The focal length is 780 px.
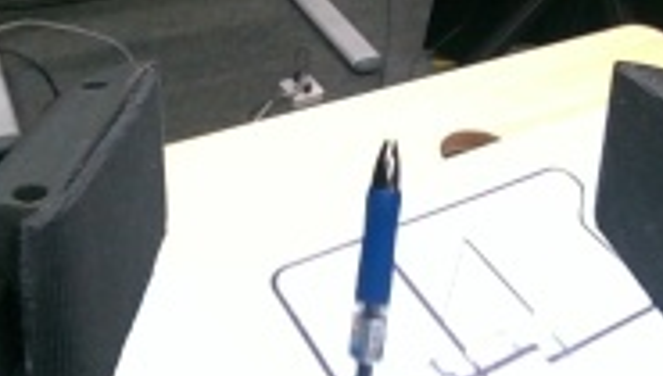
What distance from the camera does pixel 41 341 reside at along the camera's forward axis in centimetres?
7.5

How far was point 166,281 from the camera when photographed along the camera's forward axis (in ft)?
1.220

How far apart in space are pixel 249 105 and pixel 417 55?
409 millimetres

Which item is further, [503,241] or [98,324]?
[503,241]

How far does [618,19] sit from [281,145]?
112.9cm

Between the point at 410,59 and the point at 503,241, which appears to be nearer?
the point at 503,241

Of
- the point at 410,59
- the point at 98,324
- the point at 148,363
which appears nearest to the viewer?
the point at 98,324

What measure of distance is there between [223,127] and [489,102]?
1.000 m

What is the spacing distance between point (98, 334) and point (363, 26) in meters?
1.732

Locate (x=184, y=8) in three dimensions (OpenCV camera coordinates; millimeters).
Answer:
(-342, -419, 1784)

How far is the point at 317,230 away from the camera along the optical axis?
403 mm

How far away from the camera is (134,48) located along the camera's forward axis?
165.3 cm

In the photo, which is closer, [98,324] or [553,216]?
[98,324]

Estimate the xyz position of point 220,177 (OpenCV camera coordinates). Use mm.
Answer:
(-65, -7, 456)

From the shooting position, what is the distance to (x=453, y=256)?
0.287 metres

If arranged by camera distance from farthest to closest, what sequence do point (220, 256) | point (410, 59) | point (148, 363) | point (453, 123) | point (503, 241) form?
point (410, 59) → point (453, 123) → point (220, 256) → point (148, 363) → point (503, 241)

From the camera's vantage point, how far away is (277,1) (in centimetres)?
184.6

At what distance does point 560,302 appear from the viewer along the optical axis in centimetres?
29.2

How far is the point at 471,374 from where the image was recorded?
233 mm

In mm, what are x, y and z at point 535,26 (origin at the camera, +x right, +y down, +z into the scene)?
(404, -319, 1512)

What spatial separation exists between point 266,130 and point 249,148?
0.020 metres

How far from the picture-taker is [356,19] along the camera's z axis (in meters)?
1.792

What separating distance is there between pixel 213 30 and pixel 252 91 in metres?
0.242
